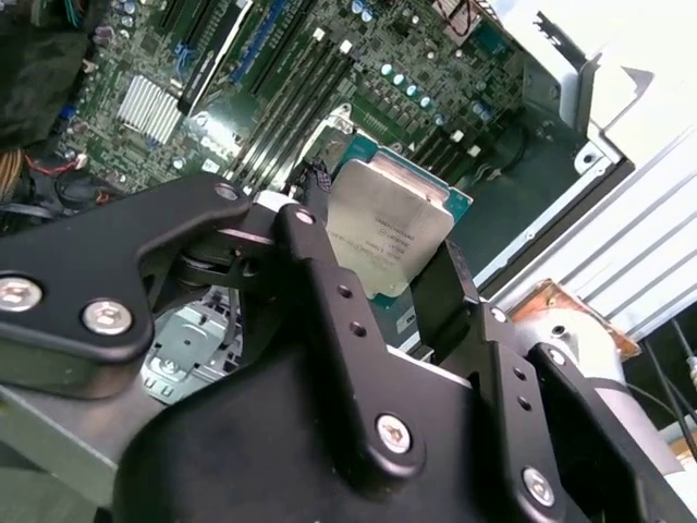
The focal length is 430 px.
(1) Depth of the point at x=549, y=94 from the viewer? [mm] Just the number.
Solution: 250
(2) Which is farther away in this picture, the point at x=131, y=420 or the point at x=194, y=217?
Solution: point at x=194, y=217
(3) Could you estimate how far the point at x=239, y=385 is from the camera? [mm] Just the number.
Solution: 68
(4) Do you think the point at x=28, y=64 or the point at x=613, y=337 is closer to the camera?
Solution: point at x=28, y=64
